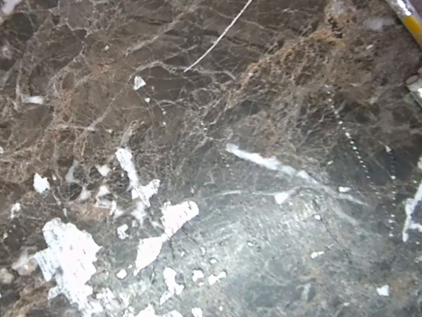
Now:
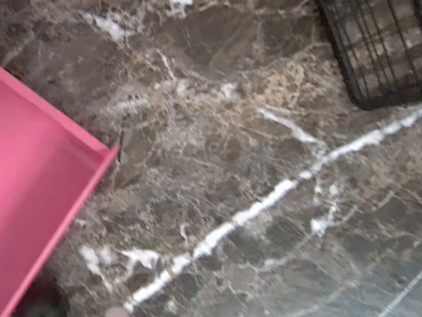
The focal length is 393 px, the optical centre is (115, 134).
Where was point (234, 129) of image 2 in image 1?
out of view
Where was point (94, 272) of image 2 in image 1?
out of view
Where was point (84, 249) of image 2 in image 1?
out of view
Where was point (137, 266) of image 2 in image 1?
out of view
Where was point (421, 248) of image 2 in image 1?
out of view
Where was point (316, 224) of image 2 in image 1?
out of view
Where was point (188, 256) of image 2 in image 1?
out of view
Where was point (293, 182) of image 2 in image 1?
out of view
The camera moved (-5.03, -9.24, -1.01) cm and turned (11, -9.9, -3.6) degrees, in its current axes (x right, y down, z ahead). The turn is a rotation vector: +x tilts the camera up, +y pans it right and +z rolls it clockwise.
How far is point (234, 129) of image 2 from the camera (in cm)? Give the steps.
Same point in image 1: out of view, so can't triangulate
Estimated depth ≈ 22.0 cm
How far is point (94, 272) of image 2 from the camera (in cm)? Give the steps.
Same point in image 1: out of view, so can't triangulate
Estimated depth ≈ 22.7 cm
